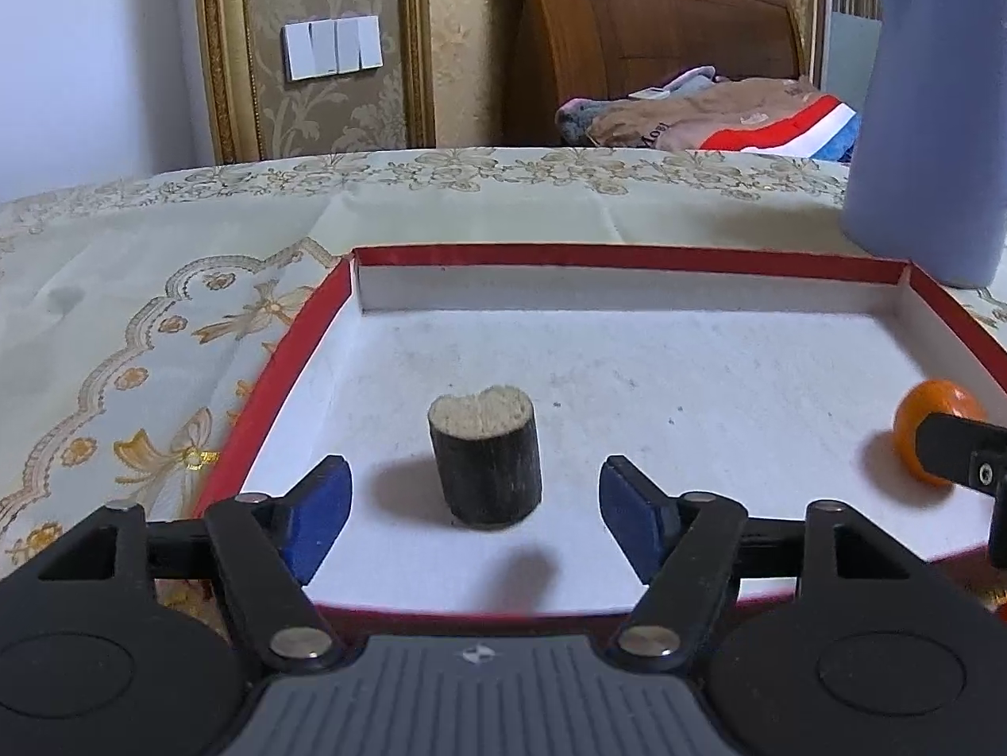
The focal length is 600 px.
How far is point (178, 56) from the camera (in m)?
0.76
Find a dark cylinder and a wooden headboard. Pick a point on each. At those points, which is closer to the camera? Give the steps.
Dark cylinder: at (484, 436), depth ≈ 17.3 cm
Wooden headboard: at (616, 16), depth ≈ 122.0 cm
Depths: 17.3 < 122.0
Closer to the camera: dark cylinder
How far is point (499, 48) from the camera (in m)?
1.13
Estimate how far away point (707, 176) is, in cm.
50.8
